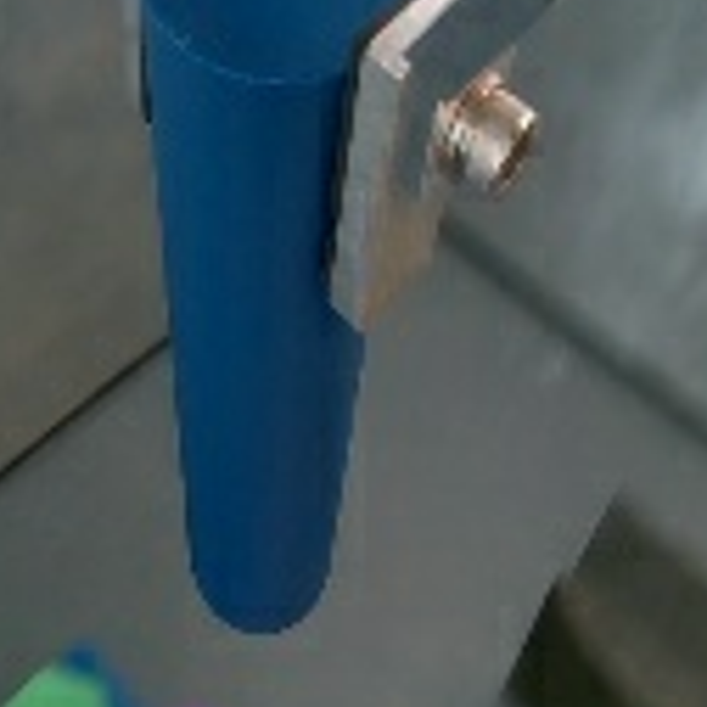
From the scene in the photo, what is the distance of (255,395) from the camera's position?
156mm

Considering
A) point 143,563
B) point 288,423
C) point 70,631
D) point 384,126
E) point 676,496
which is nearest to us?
point 384,126

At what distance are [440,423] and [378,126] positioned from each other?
461mm

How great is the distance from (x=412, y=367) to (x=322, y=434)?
1.368 feet

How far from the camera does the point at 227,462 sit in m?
0.174

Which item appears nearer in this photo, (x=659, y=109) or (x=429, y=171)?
(x=429, y=171)

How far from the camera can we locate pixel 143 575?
0.454 metres

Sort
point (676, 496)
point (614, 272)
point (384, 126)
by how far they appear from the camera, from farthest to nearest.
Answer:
point (614, 272) > point (676, 496) > point (384, 126)

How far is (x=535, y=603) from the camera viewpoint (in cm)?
50.2

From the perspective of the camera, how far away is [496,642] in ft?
1.580

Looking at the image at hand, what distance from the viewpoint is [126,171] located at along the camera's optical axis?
526 millimetres

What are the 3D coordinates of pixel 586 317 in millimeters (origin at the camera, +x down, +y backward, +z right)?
(-19, -634, 157)

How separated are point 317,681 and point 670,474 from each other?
0.263 metres

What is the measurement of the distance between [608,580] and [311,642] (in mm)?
168

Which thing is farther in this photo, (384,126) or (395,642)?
(395,642)

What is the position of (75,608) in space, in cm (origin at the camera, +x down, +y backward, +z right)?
(9.8, -43.4, -14.1)

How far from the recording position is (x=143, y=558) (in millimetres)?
459

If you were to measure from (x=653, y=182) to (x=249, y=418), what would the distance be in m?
0.529

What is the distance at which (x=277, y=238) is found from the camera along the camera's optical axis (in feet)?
0.427

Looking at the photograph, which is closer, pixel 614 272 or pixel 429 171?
pixel 429 171

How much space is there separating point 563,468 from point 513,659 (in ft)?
0.392

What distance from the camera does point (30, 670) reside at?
40.9 cm

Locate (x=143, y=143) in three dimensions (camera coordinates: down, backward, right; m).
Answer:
(-0.098, -0.535, -0.131)
